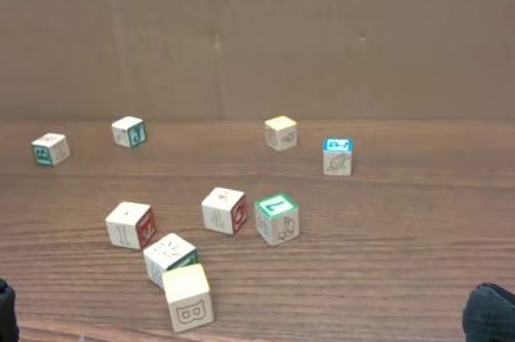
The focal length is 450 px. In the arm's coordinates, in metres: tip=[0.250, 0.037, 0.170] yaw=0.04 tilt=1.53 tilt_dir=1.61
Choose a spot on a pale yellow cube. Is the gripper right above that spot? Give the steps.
Pale yellow cube: pixel (187, 286)
Where the gripper would land: below the image
Error right in the image ≈ -0.056 m
Error up in the image ≈ 0.165 m
Image right, in the arm's axes = (cos(yaw), sin(yaw)) = (cos(0.04), sin(0.04)) = (0.999, 0.040)
Image up, in the arm's axes = (-sin(yaw), cos(yaw)) = (-0.040, 0.999)
Move = error right × image right + error up × image up = -0.056 × (0.999, 0.040) + 0.165 × (-0.040, 0.999) = (-0.063, 0.163) m
New position = tip + move = (0.250, 0.037) + (-0.063, 0.163) = (0.187, 0.200) m
Distance to move = √((-0.063)² + 0.163²) = 0.175 m
Lined up (within 0.02 m)? 0.175 ≥ 0.02, so no
